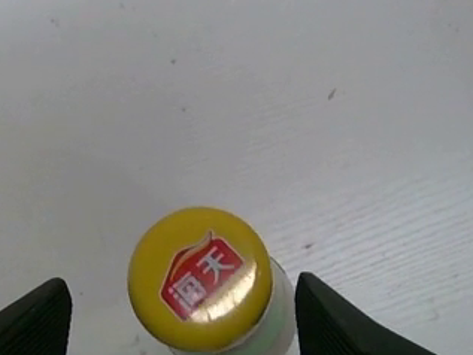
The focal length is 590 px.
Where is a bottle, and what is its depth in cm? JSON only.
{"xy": [209, 291], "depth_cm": 13.1}
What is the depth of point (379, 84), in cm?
33.9
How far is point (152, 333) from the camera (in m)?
0.13
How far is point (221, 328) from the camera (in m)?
0.13
